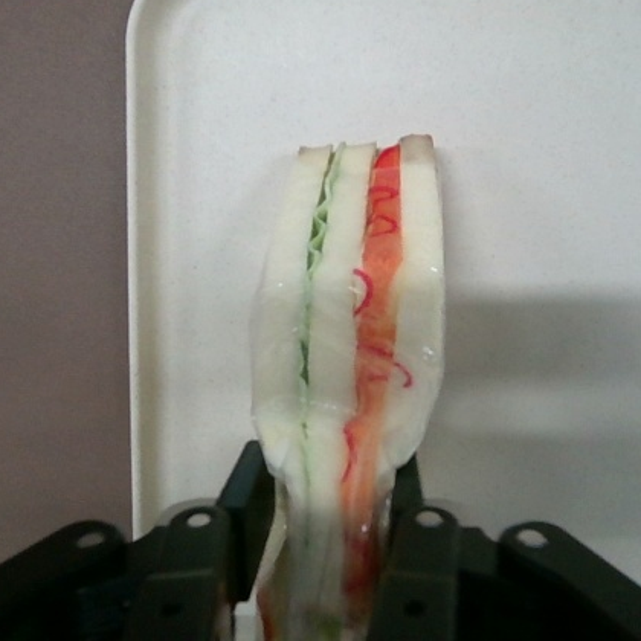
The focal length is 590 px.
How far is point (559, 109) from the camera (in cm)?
20.6
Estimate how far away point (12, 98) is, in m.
0.215
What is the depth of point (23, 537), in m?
0.236
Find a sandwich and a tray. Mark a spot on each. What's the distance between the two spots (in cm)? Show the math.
Sandwich: pixel (353, 304), depth ≈ 13.5 cm
Tray: pixel (615, 121), depth ≈ 20.6 cm
Difference in the image plane ≈ 10.8 cm
Depth difference = 20.6 − 13.5 = 7.1 cm
Straight-line distance = √(difference in the image plane² + depth difference²) = √(10.8² + 7.1²) = 12.9 cm
